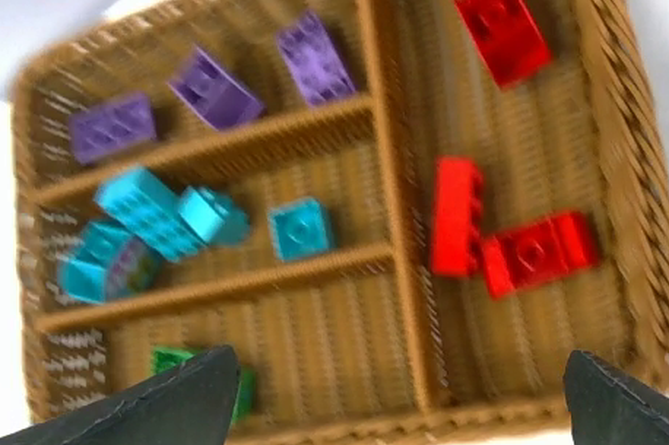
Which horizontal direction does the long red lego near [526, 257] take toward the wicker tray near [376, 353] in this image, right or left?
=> left
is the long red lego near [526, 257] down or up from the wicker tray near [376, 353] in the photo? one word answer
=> up
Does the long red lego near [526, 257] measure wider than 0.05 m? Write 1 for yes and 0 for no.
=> 0
